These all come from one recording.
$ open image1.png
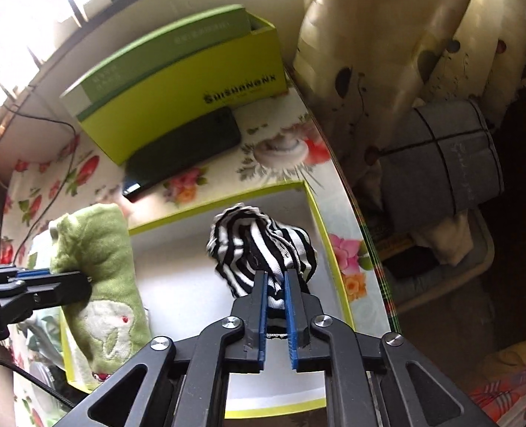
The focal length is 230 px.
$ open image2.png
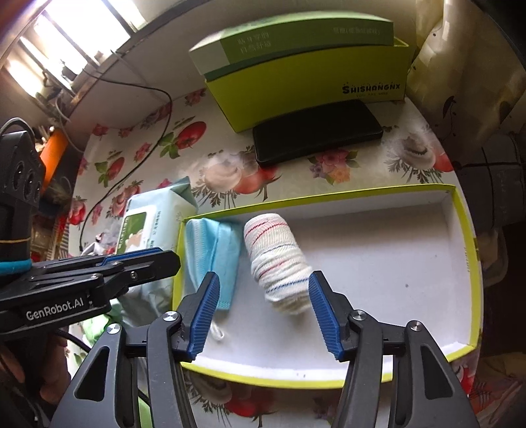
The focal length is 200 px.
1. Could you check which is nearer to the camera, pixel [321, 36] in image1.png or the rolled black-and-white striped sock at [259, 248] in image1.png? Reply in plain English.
Looks like the rolled black-and-white striped sock at [259, 248] in image1.png.
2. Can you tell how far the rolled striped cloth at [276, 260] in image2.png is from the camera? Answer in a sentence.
It's about 14.6 cm away.
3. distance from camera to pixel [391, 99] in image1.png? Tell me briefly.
Roughly 23.3 cm from the viewpoint.
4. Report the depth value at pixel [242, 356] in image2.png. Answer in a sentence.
It's 16.0 cm away.
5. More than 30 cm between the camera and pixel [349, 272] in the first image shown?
No.
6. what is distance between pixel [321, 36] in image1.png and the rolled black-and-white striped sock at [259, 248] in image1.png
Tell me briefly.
Estimated: 24.1 cm.
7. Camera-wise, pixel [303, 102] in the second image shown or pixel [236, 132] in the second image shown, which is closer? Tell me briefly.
Pixel [303, 102] in the second image shown.
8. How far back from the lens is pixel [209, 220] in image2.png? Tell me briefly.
19.1 cm from the camera.
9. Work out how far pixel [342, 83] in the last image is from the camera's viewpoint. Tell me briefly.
Looks like 21.2 cm.
